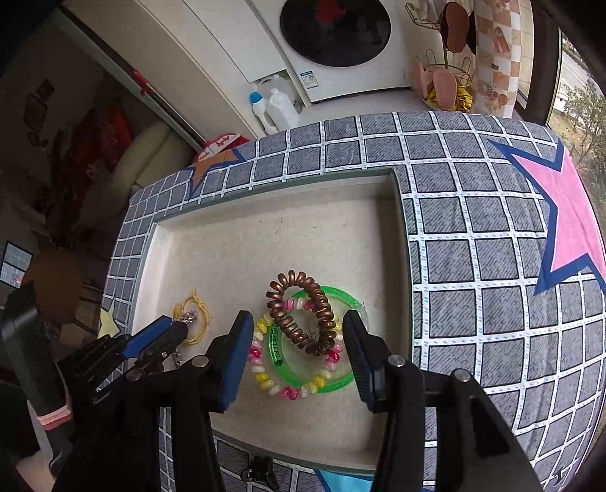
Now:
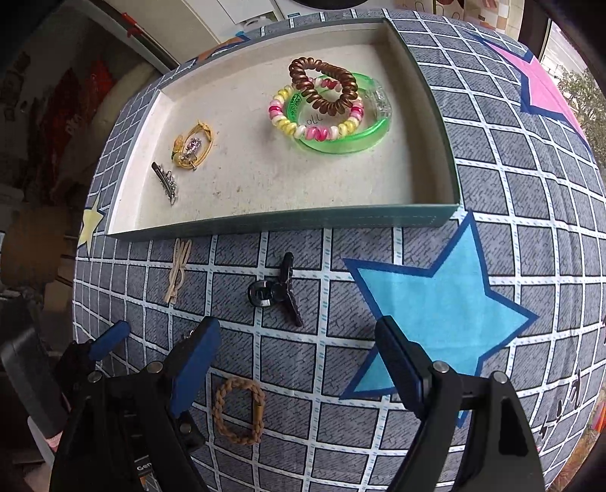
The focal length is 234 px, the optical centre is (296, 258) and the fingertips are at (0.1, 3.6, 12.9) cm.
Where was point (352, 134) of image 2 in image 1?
[323, 387]
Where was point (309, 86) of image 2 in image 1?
[287, 319]
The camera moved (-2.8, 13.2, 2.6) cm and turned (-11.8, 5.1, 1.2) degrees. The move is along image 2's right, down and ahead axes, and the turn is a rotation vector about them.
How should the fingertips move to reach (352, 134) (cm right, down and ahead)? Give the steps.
Match in image 1: (323, 387)
Lens distortion: too large to triangulate
Estimated depth ~ 12.7 cm
Right of the camera ~ 3.4 cm
Down from the camera ~ -7.7 cm
From the fingertips = (right, down, depth) - fingertips = (3.4, -7.7, 12.7) - (0.1, 3.6, 12.9) = (3.3, -11.3, -0.2) cm
Between the fingers? no
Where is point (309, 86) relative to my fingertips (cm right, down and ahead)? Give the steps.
Match in image 1: (287, 319)
Lens distortion: too large to triangulate
Estimated depth ~ 13.0 cm
Right of the camera ~ 0.9 cm
Down from the camera ~ -11.9 cm
From the fingertips = (right, down, depth) - fingertips = (0.9, -11.9, 13.0) - (0.1, 3.6, 12.9) = (0.8, -15.5, 0.1) cm
Between the fingers? no
